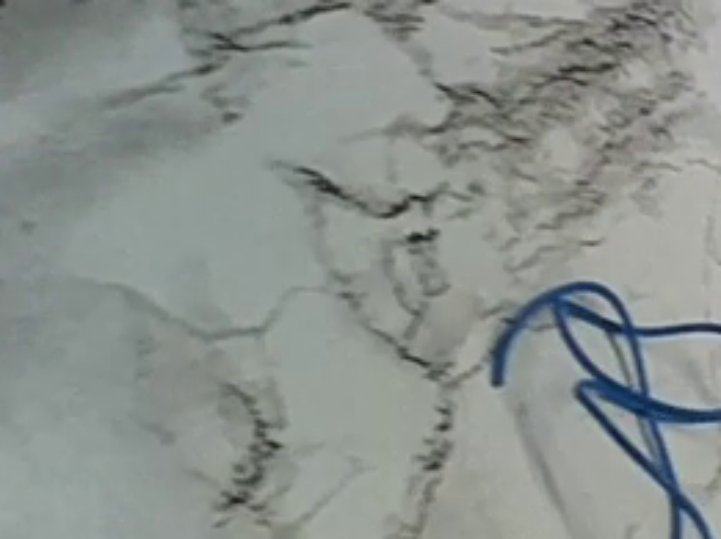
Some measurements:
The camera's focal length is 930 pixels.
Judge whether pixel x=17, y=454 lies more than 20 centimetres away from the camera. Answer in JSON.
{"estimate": false}
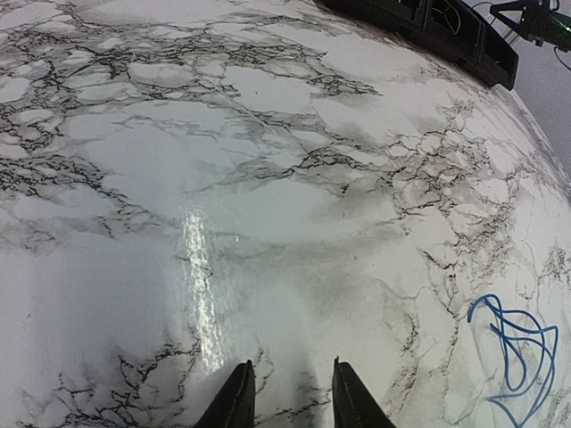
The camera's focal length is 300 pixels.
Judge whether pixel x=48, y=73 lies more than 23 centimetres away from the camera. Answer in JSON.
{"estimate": false}
